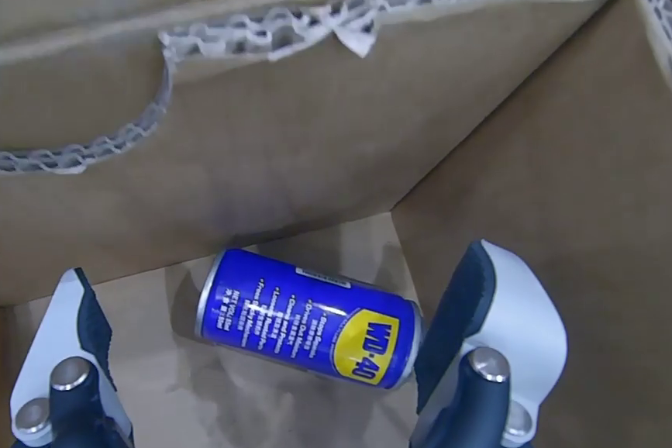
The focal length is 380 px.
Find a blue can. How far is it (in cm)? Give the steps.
Position in the image: (305, 330)
Endpoints: (296, 366), (321, 275)
Span in pixels = √((321 - 296)² + (366 - 275)²) = 94 px
Physical span ≈ 4.0 cm
Distance from the camera = focal length × physical span / span in pixels = 380 × 4.0 / 94 = 16.2 cm
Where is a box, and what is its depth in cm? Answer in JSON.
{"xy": [269, 52], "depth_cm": 6.9}
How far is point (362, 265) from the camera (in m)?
0.206
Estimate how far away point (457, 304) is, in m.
0.093
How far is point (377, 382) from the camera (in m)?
0.161
